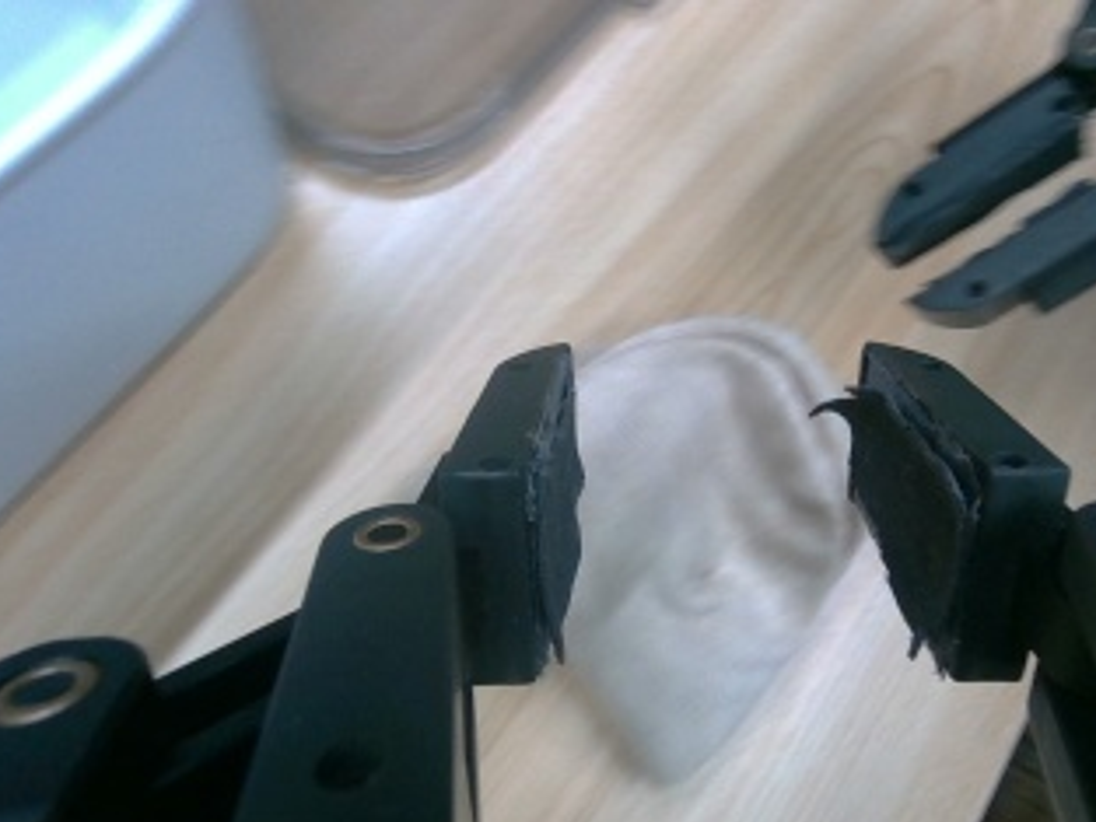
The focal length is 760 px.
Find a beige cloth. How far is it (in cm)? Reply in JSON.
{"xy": [719, 526], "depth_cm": 18.4}
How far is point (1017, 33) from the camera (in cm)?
25.7
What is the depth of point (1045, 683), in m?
0.076
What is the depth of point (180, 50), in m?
0.115
